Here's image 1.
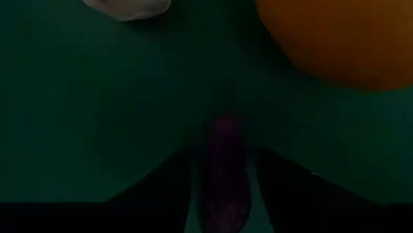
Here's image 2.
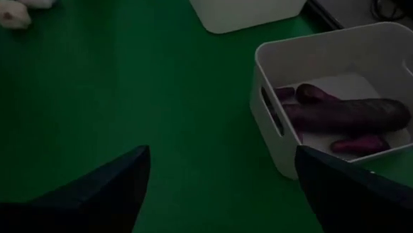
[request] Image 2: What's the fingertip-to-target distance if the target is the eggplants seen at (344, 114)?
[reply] roughly 207 mm
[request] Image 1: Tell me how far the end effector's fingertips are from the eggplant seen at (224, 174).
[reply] roughly 15 mm
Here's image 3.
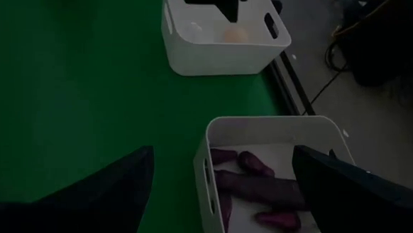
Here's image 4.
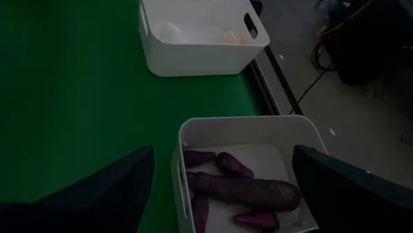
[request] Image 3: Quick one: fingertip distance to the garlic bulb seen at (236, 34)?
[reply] roughly 384 mm
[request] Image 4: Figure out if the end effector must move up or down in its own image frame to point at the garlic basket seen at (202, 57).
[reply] up
